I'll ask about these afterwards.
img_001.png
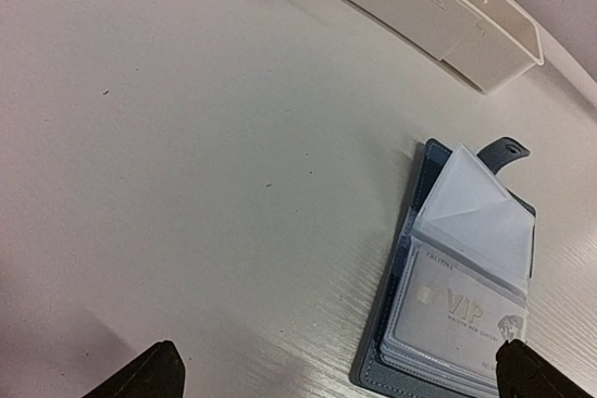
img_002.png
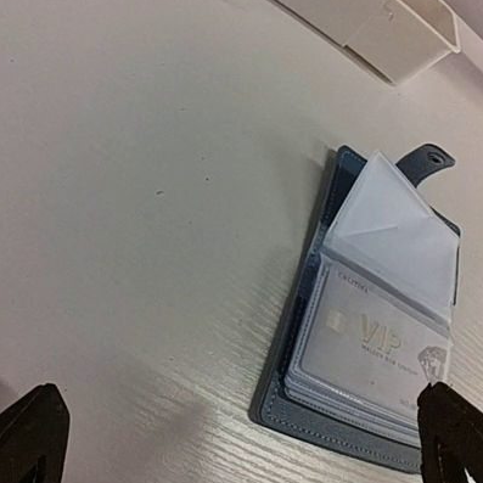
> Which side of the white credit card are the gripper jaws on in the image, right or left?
left
